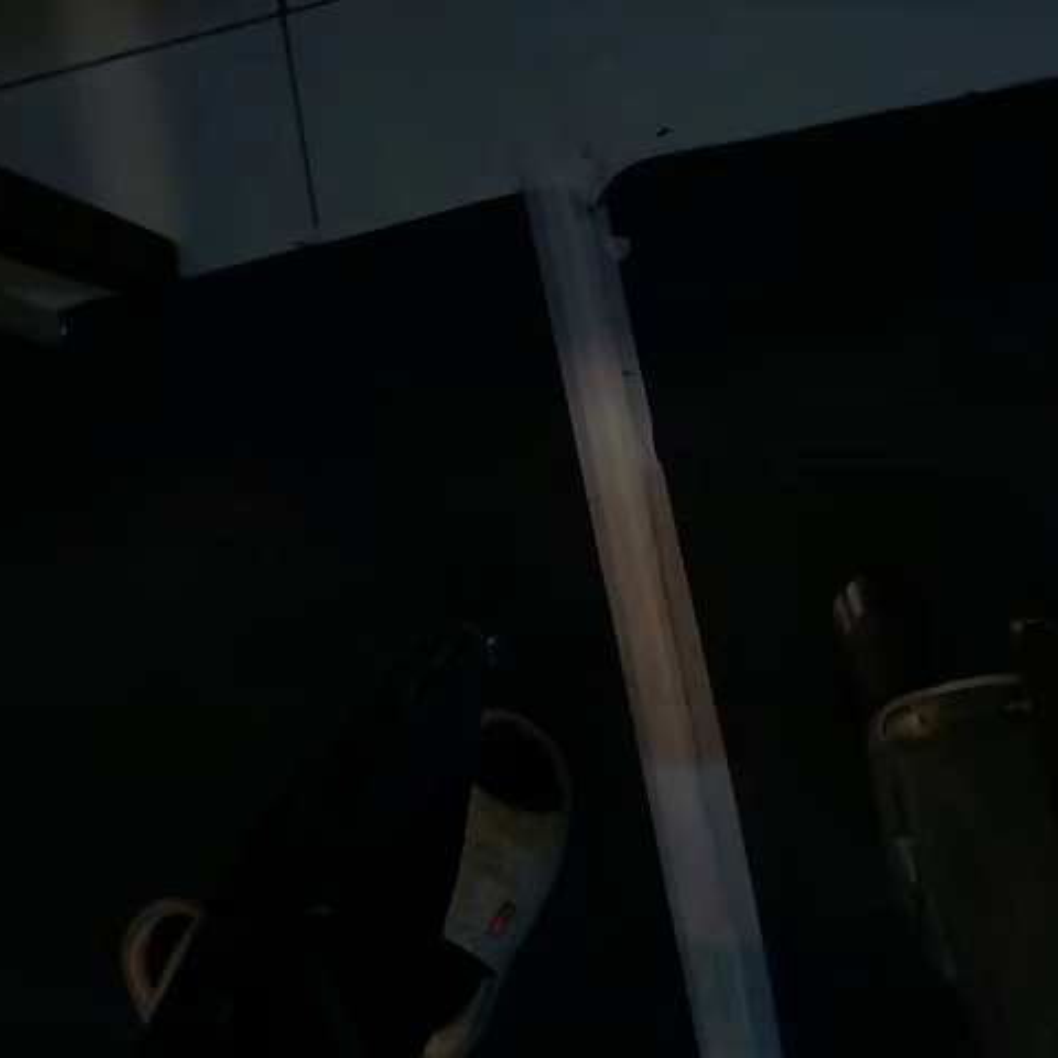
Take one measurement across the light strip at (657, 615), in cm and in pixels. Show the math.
Real size ≈ 6.2 cm
Endpoints: (613, 624), (693, 608)
Size in pixels = √((693 − 613)² + (624 − 608)²) = 82 px
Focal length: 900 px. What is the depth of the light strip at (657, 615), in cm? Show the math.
Depth = focal length × real size / size in pixels = 900 × 6.2 / 82 = 68.0 cm
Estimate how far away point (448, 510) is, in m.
0.698
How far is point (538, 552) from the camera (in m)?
0.688
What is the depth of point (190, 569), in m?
0.733
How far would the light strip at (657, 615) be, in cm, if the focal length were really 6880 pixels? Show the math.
Depth = focal length × real size / size in pixels = 6880 × 6.2 / 82 = 520.2 cm
